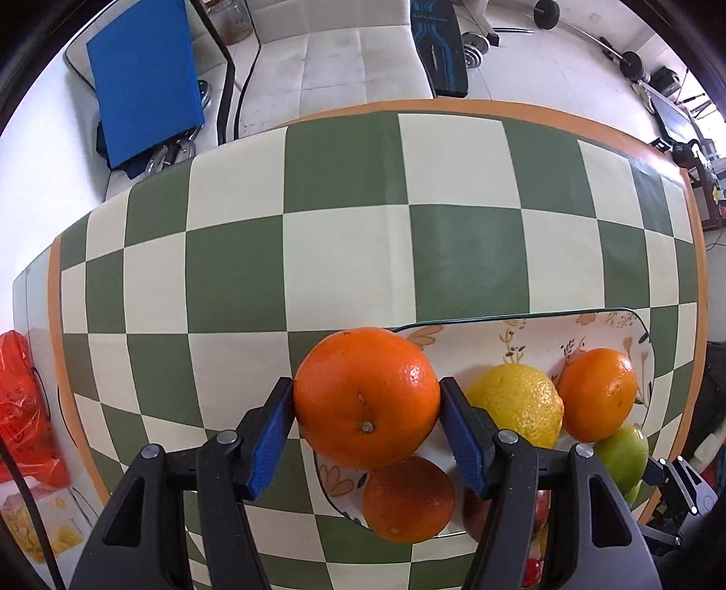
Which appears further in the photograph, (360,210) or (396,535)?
(360,210)

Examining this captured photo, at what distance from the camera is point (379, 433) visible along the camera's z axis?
0.313ft

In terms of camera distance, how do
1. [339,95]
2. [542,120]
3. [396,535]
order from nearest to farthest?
[396,535]
[542,120]
[339,95]

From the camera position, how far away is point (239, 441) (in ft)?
0.24

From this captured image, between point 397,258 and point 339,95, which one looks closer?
point 397,258

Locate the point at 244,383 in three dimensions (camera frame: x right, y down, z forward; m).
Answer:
(-0.082, 0.052, 0.174)

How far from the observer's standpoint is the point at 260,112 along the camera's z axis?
1.512 feet

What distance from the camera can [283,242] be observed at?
6.66 inches

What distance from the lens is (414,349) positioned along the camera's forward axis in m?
0.11

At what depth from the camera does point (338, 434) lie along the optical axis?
0.10m

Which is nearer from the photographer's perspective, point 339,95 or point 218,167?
point 218,167

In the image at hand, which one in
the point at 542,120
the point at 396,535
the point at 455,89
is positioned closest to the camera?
the point at 396,535

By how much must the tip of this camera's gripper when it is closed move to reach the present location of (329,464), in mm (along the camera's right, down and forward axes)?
(-21, 59, 18)

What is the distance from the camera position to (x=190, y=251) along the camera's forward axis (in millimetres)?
172

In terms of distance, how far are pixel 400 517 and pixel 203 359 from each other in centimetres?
16.4

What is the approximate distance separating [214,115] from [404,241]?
64.1 cm

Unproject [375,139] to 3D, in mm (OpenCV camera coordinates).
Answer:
(8, -115, 164)

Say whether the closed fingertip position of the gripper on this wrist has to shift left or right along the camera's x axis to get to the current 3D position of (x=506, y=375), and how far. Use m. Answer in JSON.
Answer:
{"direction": "right", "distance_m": 0.069}

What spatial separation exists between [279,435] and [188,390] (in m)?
0.14

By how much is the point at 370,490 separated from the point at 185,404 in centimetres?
15.5

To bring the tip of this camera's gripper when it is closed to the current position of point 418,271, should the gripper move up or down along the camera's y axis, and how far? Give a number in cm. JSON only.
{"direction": "up", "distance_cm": 5.7}

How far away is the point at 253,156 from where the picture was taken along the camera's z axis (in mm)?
167

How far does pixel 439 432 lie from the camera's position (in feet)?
0.53

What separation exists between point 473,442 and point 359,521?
0.420 feet

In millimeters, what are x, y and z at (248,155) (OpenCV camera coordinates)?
(-84, -110, 168)

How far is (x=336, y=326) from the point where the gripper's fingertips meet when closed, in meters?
0.05

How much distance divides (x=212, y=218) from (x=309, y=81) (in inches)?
20.63
